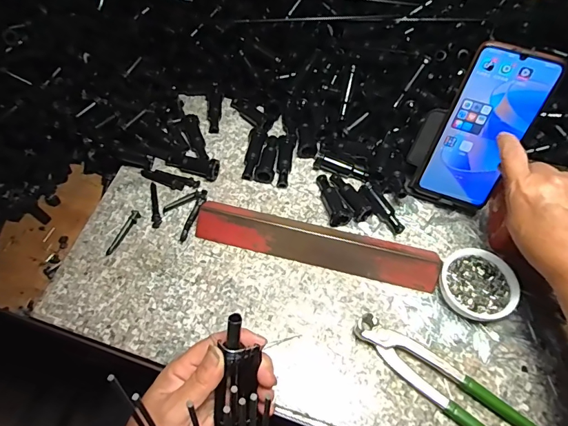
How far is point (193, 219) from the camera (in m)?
0.480
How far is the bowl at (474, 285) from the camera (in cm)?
42.7
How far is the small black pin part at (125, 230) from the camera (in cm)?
47.0
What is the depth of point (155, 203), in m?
0.490
